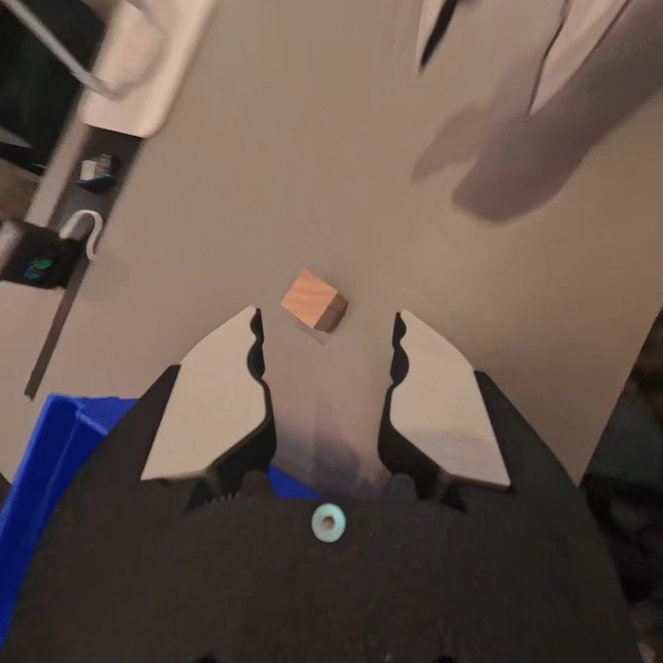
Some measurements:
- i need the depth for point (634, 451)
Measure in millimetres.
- I'd say 311 millimetres.
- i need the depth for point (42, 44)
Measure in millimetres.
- I'd say 831 millimetres.
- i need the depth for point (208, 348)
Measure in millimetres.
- I'd say 97 millimetres.
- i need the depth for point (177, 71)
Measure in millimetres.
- I'd say 372 millimetres.
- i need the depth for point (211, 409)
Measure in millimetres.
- I'd say 74 millimetres.
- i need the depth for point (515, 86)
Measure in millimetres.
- I'd say 248 millimetres.
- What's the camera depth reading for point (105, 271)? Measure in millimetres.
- 372 millimetres.
